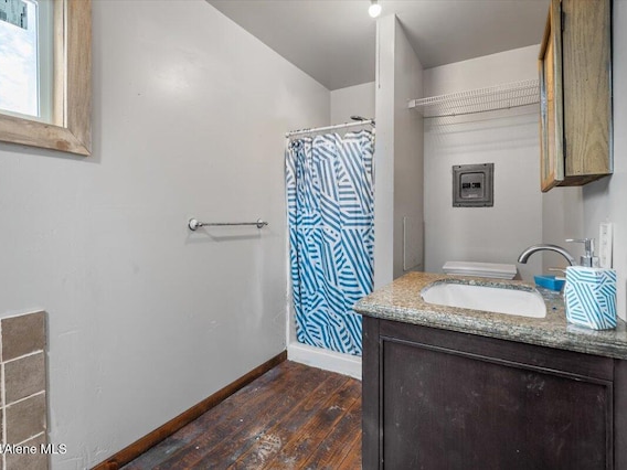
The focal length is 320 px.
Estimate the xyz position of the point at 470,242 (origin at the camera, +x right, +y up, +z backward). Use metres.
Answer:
(1.23, -0.06, -2.56)

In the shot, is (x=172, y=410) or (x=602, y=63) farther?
(x=172, y=410)

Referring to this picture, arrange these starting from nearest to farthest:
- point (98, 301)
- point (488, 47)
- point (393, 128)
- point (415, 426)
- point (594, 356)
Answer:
point (594, 356)
point (415, 426)
point (98, 301)
point (393, 128)
point (488, 47)

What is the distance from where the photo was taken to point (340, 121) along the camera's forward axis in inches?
119

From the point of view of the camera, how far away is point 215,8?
71.5 inches

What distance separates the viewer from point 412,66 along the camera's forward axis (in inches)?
91.3

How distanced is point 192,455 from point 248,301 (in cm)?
87

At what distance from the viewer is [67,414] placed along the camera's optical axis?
120 centimetres

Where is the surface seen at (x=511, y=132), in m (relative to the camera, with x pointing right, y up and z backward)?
(1.46, 0.75, -2.41)

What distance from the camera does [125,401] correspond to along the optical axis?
4.61 ft

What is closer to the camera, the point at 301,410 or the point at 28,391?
the point at 28,391

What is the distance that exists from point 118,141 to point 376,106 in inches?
55.9

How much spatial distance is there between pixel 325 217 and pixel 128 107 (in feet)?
4.49

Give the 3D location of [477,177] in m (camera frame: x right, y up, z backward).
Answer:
(1.27, 0.45, -2.52)

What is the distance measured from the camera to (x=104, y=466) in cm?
131

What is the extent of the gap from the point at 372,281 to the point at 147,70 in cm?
177

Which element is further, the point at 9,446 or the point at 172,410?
the point at 172,410

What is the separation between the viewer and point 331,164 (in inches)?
89.7

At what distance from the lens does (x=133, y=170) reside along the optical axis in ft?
4.66

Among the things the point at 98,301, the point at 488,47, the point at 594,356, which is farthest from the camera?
the point at 488,47

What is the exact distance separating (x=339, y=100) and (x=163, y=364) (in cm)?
259

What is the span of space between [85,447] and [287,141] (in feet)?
6.78

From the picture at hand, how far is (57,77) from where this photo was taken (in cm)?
117
